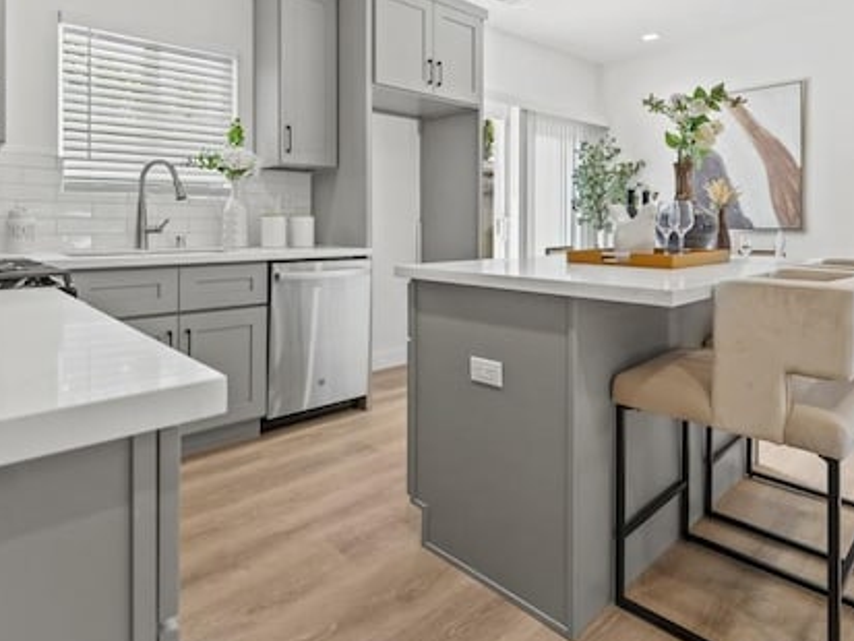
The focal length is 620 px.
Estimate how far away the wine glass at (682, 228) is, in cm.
210.0
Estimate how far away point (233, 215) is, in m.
3.369
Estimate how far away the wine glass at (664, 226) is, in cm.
211.1
